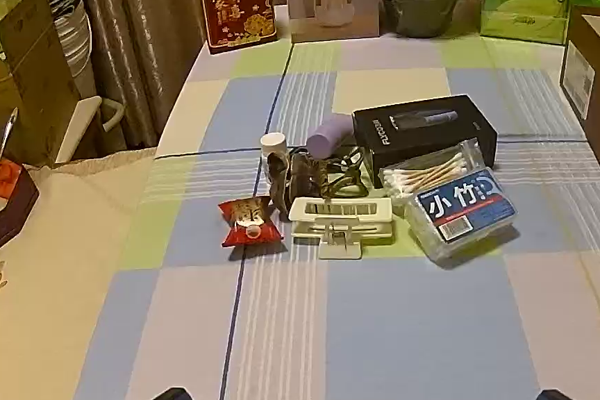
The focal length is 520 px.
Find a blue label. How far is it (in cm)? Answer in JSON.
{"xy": [462, 212], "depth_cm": 41.0}
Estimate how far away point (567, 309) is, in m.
0.38
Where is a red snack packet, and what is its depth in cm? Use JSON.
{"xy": [250, 223], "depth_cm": 42.6}
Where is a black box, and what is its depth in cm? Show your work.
Location: (423, 127)
Endpoints: (353, 138), (494, 129)
Size in the image = sqrt((494 - 353)^2 + (138 - 129)^2) = 141 px
Real size: about 13.7 cm
Distance from the camera = focal length * real size / size in the image = 520 * 13.7 / 141 = 50.5 cm
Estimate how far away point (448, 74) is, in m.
0.64
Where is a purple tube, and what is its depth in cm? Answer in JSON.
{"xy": [330, 136], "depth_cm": 48.9}
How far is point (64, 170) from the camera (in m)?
0.99
